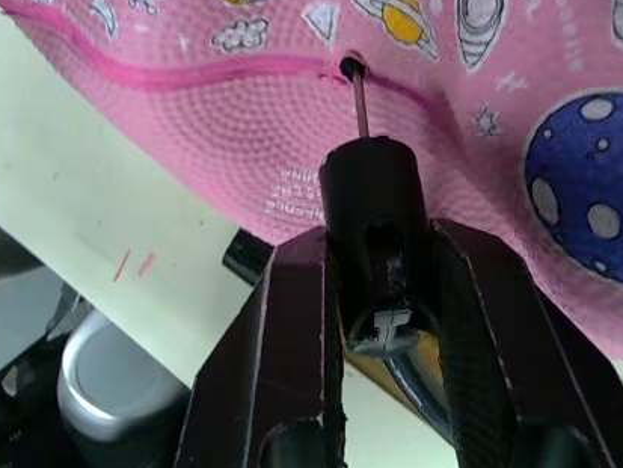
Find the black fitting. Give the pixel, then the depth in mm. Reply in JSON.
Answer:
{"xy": [368, 186], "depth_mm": 95}

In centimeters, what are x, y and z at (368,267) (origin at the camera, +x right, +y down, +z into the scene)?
(0.9, 0.5, 9.1)

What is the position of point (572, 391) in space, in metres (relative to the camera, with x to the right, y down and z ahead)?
(0.027, 0.017, 0.062)

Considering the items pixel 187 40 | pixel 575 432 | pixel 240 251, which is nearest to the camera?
pixel 575 432

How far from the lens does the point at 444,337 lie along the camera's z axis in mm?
88

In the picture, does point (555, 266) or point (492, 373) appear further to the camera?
point (555, 266)

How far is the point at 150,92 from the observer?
0.117 m

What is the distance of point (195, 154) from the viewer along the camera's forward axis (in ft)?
0.418

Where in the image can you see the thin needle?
(359, 103)

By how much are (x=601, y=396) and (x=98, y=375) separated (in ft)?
1.263

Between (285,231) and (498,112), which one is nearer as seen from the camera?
(498,112)

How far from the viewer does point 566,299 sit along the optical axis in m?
0.099

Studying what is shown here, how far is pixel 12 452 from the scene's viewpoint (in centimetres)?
56.5

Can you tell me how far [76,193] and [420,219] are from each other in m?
0.215

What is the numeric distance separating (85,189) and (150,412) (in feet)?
0.630

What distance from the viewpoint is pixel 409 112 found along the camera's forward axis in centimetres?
11.6

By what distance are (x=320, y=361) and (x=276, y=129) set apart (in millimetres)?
72

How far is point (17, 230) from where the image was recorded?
0.970 feet

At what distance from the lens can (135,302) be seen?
279 mm
